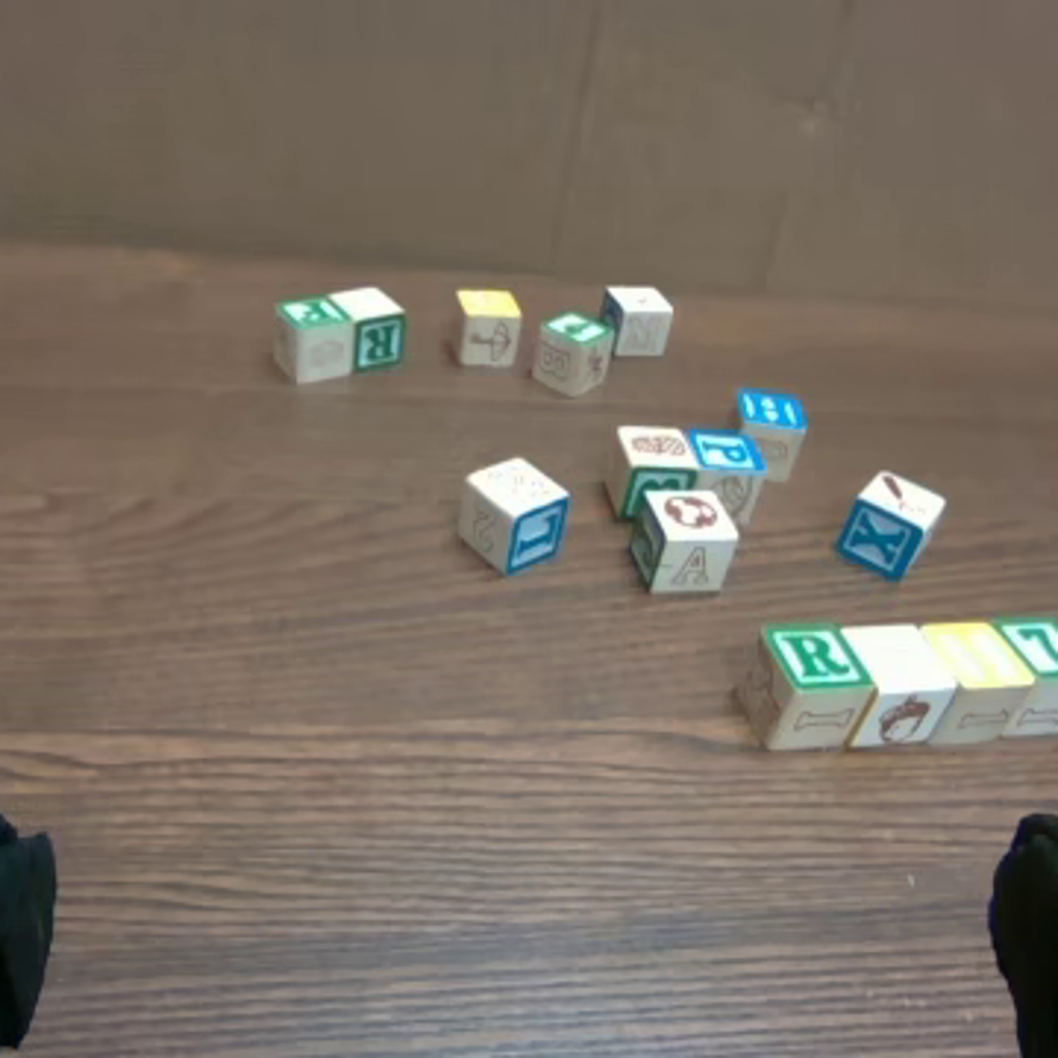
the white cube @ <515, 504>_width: 5 cm
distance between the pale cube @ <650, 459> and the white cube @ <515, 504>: 7 cm
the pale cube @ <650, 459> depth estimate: 40 cm
